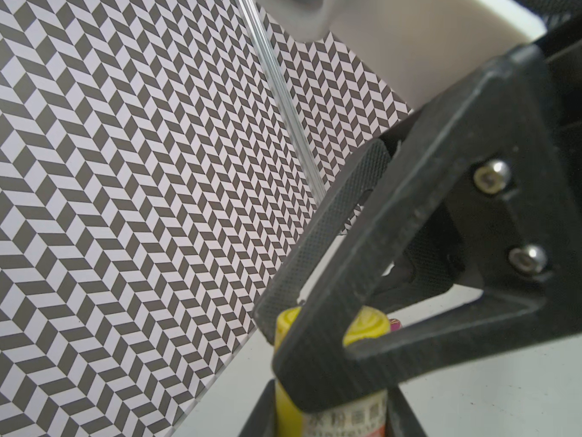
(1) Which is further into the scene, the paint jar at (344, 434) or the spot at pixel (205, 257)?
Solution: spot at pixel (205, 257)
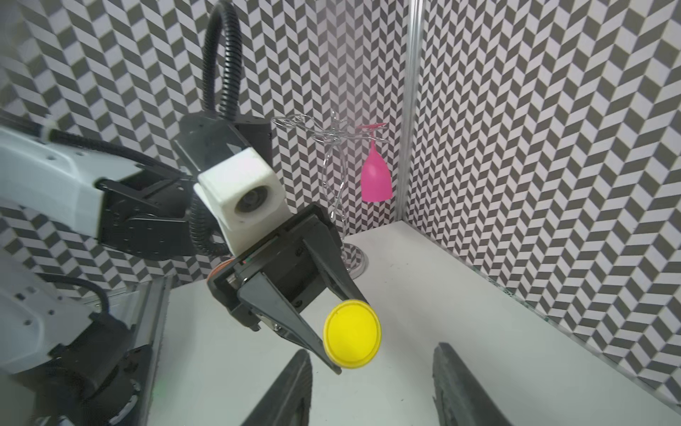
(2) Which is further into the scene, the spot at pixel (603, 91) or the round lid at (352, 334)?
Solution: spot at pixel (603, 91)
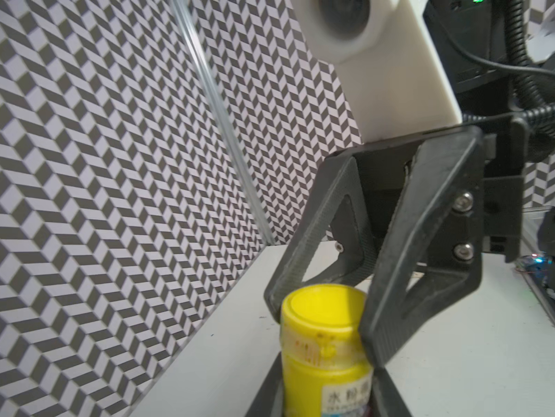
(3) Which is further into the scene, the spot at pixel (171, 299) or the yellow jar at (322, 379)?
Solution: spot at pixel (171, 299)
